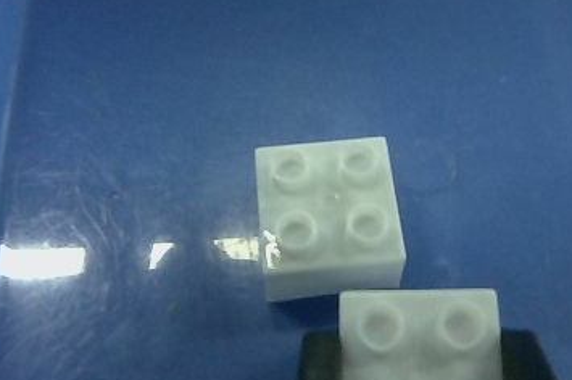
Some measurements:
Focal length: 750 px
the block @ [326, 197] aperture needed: 3.2 cm
